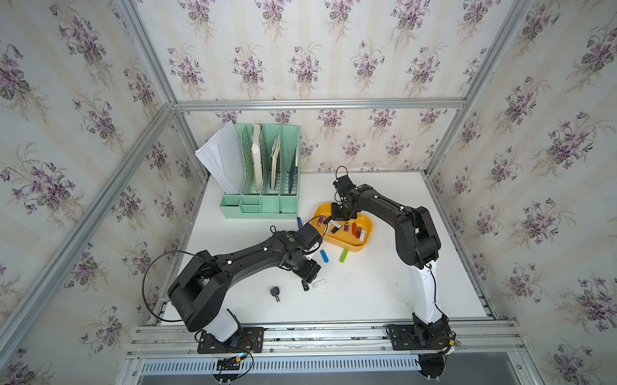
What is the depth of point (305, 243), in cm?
67.3
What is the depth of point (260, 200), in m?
1.017
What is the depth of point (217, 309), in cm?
45.5
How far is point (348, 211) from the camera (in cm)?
85.7
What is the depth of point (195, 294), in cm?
45.6
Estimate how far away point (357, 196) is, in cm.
73.4
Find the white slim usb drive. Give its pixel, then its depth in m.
(338, 278), 0.882 m
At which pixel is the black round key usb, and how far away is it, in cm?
(274, 291), 81.5 cm
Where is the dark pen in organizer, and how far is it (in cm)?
(290, 187), 112.2 cm
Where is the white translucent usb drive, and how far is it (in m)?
(320, 282), 0.867 m
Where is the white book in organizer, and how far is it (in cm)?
(258, 183), 107.5 cm
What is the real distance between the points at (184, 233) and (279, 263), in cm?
67.6
